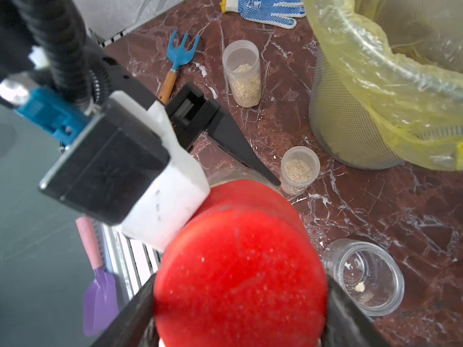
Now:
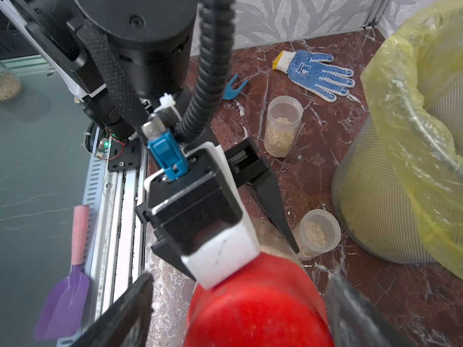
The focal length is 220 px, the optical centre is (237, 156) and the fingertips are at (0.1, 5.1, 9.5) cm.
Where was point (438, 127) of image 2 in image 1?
[371, 30]
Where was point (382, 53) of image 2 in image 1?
out of view
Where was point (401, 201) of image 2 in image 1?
[366, 113]
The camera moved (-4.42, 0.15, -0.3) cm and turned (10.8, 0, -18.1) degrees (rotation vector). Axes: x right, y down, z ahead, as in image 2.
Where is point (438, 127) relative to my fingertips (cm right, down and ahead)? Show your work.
In image 1: (371, 30)
Lens distortion: small
Without the rotation = (371, 30) rotated by (-10.8, 0, 18.1) degrees = (386, 123)
Shift in x = 386 - 438 = -52 px
Pixels from centre = 386 - 237 = 149 px
Depth = (focal length × move right - pixels from centre × move ahead) / shift = (220 × (-4.42) - 149 × (-0.3)) / (-52) = (-972.4 - (-44.7)) / (-52) = -927.7 / (-52) = 17.8 cm
Right of the camera ≈ 16.3 cm
Down from the camera ≈ -2.2 cm
Offset = (right, down, depth) - fingertips = (16.3, -2.2, 17.8) - (0.1, 5.1, 9.5) = (16.2, -7.3, 8.3) cm
Between the fingers? no
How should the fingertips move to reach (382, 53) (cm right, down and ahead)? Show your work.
In image 1: out of view, so can't triangulate
Depth ≈ 22.7 cm
Right of the camera ≈ 15.0 cm
Down from the camera ≈ -10.0 cm
Offset = (right, down, depth) - fingertips = (15.0, -10.0, 22.7) - (0.1, 5.1, 9.5) = (14.9, -15.1, 13.2) cm
Between the fingers? no
